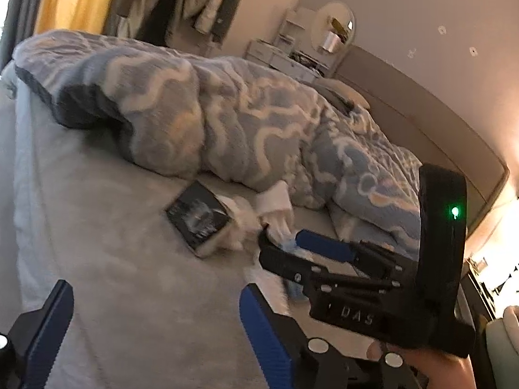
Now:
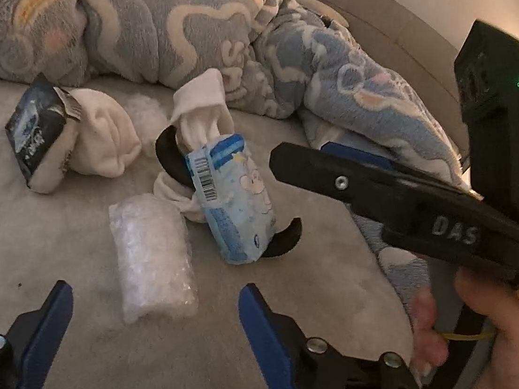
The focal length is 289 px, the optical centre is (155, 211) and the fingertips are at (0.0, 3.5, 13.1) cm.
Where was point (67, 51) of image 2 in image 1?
[191, 156]
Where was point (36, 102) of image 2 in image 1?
[205, 204]
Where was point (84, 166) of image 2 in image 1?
[224, 244]
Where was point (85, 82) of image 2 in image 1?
[194, 176]
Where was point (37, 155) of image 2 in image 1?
[207, 236]
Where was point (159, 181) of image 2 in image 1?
[257, 255]
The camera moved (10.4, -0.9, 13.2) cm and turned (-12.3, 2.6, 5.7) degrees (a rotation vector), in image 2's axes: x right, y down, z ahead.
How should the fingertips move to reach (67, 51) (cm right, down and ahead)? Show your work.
In image 1: (191, 156)
Lens distortion: too large to triangulate
Depth by eye ≈ 23.3 cm
Right of the camera ≈ -8.2 cm
Down from the camera ≈ -15.1 cm
From the fingertips = (right, down, depth) − fingertips = (-8.2, -15.1, 23.3) − (0.0, 3.5, 13.1) = (-8.2, -18.6, 10.2) cm
Between the fingers? no
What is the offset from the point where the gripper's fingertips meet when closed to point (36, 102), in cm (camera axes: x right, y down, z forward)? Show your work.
In image 1: (205, 204)
Lens distortion: too large to triangulate
Depth by eye ≈ 15.1 cm
Right of the camera ≈ -7.0 cm
Down from the camera ≈ -6.4 cm
From the fingertips = (right, down, depth) − fingertips = (-7.0, -6.4, 15.1) − (0.0, 3.5, 13.1) = (-7.0, -9.9, 2.0) cm
Between the fingers? no
